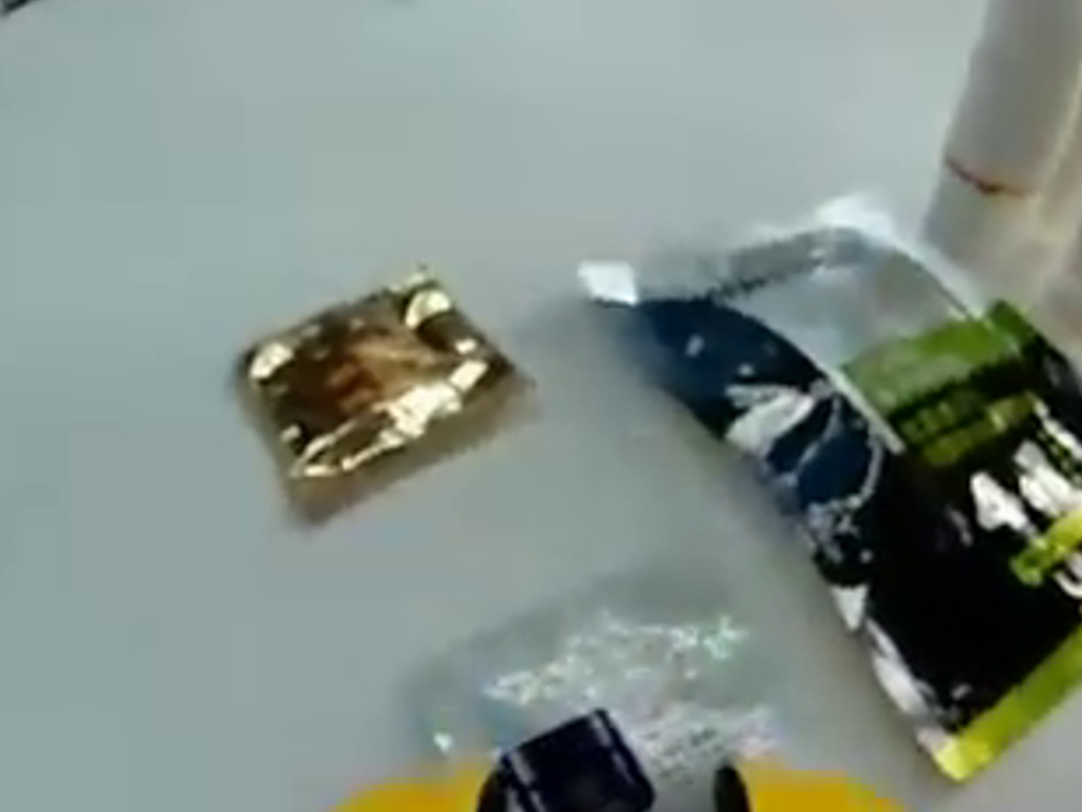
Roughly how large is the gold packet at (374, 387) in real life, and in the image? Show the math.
Physical size ≈ 6.1 cm
Edge pixels: (270, 440), (480, 335)
Apparent size = √((480 − 270)² + (440 − 335)²) = 235 px
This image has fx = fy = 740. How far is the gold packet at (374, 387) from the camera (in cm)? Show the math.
Depth = focal length × physical size / apparent size = 740 × 6.1 / 235 = 19.2 cm
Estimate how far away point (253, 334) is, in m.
0.198
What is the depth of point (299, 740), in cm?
12.9
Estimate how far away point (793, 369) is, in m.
0.181
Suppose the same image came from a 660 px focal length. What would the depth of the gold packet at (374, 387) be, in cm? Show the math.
Depth = focal length × physical size / apparent size = 660 × 6.1 / 235 = 17.1 cm
